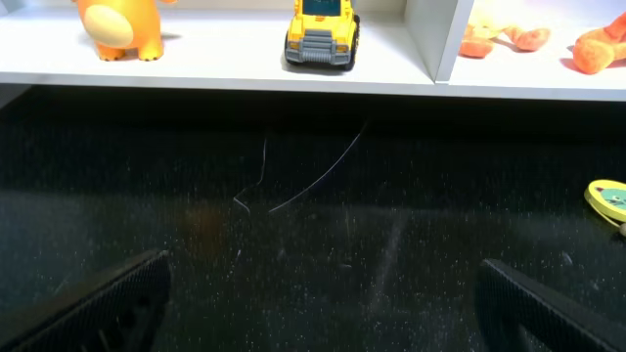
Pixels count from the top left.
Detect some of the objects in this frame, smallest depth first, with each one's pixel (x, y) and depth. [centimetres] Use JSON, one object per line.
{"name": "yellow toy truck", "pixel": [320, 31], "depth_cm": 26.0}
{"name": "orange toy figure", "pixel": [597, 50], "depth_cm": 27.5}
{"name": "orange toy figure", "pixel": [115, 26], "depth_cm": 28.1}
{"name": "yellow round toy", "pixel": [607, 198], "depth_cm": 28.4}
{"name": "white shelf", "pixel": [549, 72], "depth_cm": 28.6}
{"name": "orange toy figure", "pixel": [488, 20], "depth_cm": 30.6}
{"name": "white shelf", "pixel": [205, 49], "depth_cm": 32.9}

